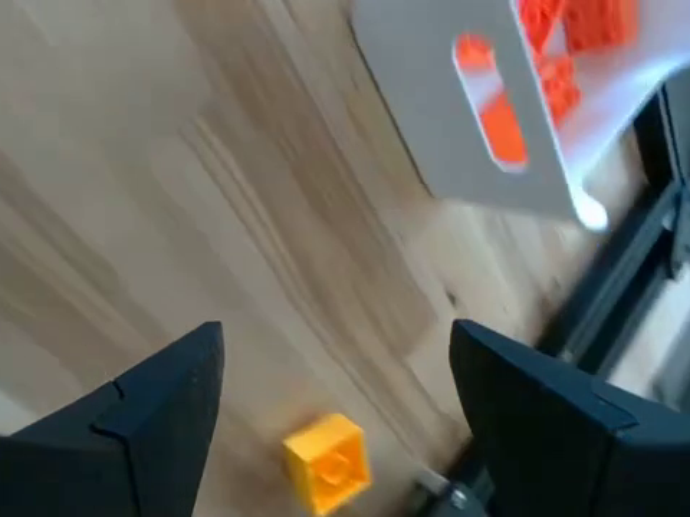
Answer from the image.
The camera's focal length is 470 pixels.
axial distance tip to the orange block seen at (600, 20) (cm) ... 21.0
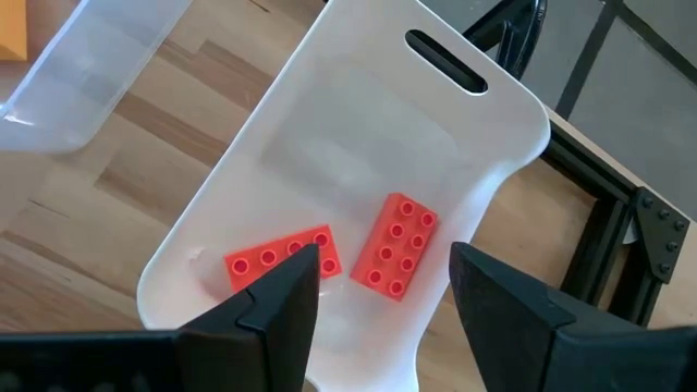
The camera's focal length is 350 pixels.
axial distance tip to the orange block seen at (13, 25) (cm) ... 11.0
